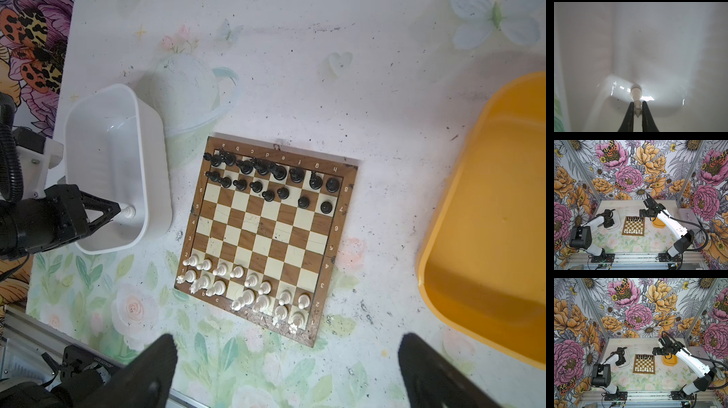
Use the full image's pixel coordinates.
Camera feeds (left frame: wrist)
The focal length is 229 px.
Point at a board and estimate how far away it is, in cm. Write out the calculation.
Pixel: (267, 229)
Edges: (243, 318), (283, 150)
Span in pixels = √((283 − 243)² + (318 − 150)²) = 173 px
Physical span ≈ 24.0 cm
Depth = focal length × physical span / span in pixels = 229 × 24.0 / 173 = 31.8 cm
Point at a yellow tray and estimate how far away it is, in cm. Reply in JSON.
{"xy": [533, 212], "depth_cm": 26.1}
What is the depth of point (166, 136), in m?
0.41
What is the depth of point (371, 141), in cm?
31.5
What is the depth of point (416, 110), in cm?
30.0
